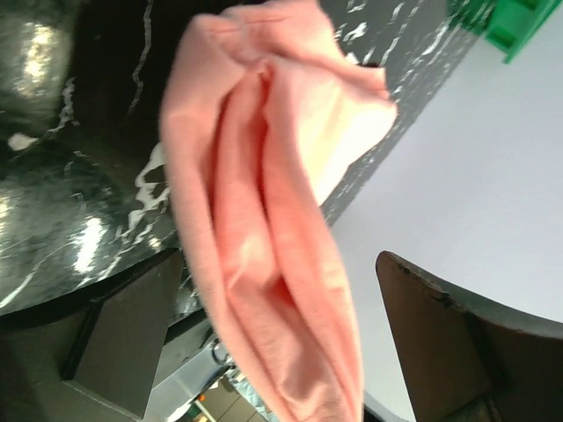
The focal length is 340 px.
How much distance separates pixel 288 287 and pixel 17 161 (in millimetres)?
111

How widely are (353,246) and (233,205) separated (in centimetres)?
66.9

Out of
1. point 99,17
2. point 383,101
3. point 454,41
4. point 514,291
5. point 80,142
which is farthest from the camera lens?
point 514,291

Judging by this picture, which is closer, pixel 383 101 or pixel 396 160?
pixel 383 101

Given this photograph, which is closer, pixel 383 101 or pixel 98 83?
pixel 98 83

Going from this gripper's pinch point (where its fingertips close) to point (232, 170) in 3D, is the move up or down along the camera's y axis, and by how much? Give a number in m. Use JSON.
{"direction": "up", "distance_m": 0.035}

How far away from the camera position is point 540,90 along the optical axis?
0.586m

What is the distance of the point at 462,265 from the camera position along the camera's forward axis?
0.679 meters

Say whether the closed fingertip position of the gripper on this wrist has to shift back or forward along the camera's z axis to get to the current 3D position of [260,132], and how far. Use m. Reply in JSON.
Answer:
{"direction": "back", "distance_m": 0.025}

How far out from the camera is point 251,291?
151 mm

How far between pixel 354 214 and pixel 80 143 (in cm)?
67.5

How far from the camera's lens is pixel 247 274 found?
14.7 centimetres

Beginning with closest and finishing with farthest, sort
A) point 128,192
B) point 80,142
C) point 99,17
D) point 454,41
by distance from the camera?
point 99,17 < point 80,142 < point 128,192 < point 454,41

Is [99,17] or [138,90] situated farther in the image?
[138,90]

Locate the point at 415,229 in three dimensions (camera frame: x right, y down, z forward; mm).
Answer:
(274, 32, 705)

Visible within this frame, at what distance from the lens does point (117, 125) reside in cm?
11.9

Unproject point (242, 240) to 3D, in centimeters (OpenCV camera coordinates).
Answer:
(-1.6, 1.0, 13.5)

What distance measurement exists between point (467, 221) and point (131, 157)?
676 millimetres

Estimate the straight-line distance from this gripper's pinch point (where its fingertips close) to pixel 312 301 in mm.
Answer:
28

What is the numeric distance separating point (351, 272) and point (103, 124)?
2.354 ft

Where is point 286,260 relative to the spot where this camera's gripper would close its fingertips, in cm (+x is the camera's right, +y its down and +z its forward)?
(0.3, 0.1, 0.1)

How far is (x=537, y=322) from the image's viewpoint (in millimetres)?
76

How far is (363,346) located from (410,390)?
730 mm

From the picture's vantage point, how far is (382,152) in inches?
22.89

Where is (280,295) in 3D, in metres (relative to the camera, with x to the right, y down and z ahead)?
(-0.001, 0.038, 0.161)

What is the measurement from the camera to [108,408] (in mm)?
90

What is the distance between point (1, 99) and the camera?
0.283 feet
